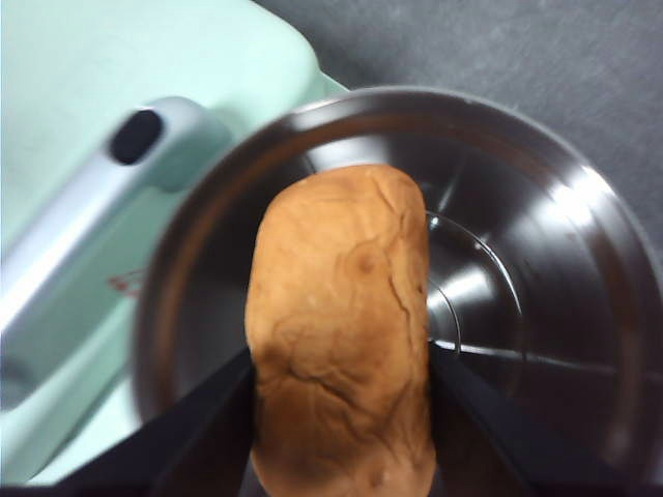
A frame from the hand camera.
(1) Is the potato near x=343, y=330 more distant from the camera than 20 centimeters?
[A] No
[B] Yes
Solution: [A] No
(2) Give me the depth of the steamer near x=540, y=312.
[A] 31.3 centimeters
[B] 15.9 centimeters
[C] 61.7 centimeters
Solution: [B] 15.9 centimeters
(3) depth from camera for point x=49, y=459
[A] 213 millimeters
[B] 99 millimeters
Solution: [A] 213 millimeters
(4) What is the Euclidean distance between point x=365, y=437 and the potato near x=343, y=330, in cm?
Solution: 2.1 centimeters
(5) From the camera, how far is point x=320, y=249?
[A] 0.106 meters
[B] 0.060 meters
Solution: [A] 0.106 meters
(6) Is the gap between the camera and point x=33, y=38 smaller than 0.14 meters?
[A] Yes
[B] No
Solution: [B] No
